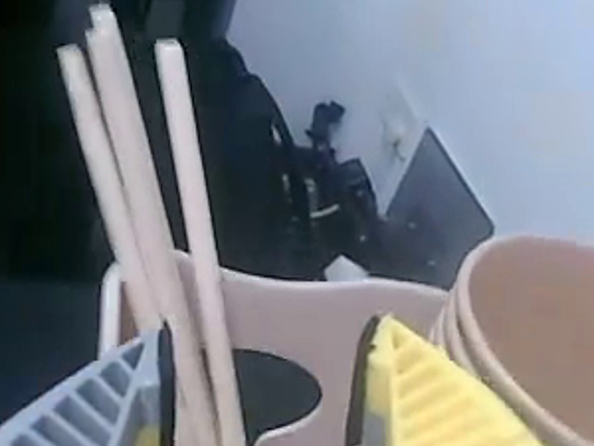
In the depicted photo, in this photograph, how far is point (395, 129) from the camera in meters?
1.306

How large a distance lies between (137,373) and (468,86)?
3.513 feet

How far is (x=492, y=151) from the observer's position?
1.092 metres

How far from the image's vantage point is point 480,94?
1.119 metres

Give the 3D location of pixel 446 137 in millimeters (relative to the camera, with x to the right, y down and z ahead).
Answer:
(195, -111, 1180)

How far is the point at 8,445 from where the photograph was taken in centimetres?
9.9

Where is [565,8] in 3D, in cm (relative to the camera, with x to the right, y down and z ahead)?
(29.1, -23.2, 98.5)

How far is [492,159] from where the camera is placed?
3.582ft

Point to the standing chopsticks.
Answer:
(153, 238)

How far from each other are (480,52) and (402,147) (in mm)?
208

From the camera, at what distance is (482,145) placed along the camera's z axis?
1110mm

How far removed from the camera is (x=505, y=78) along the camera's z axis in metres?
1.074

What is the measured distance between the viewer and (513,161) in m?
1.051
